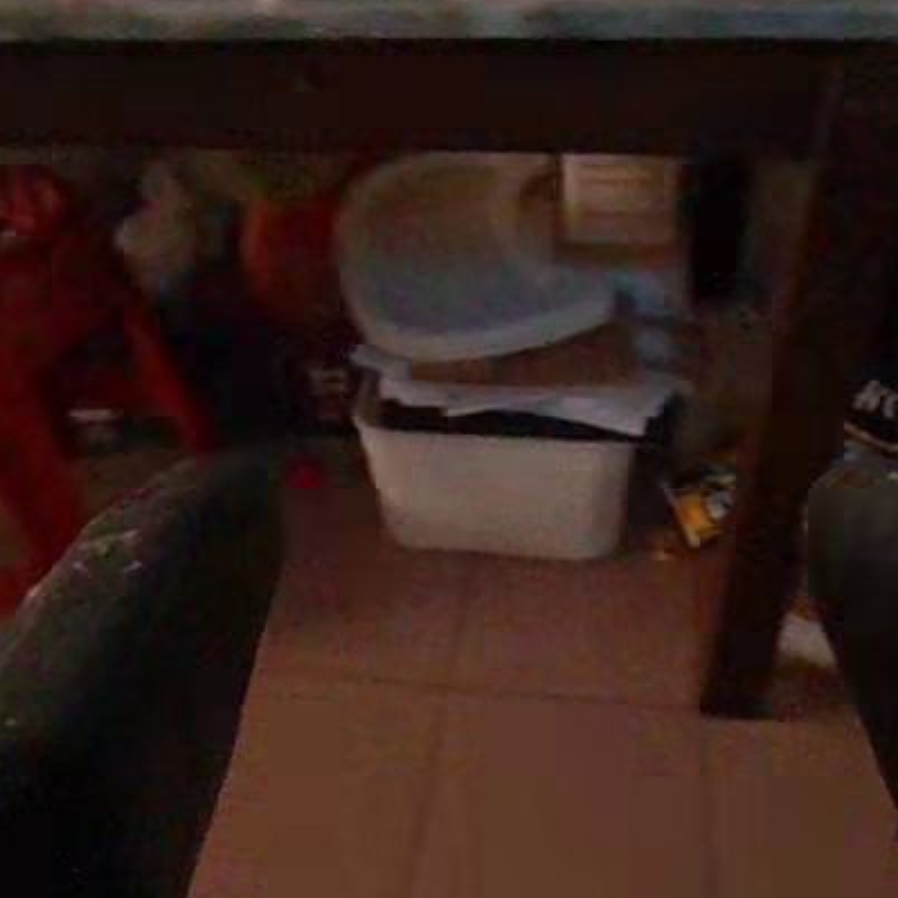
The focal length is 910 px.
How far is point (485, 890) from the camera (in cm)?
81.6
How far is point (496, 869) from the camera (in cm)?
82.6
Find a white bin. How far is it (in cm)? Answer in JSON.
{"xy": [455, 491], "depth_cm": 103.7}
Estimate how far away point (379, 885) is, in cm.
82.4
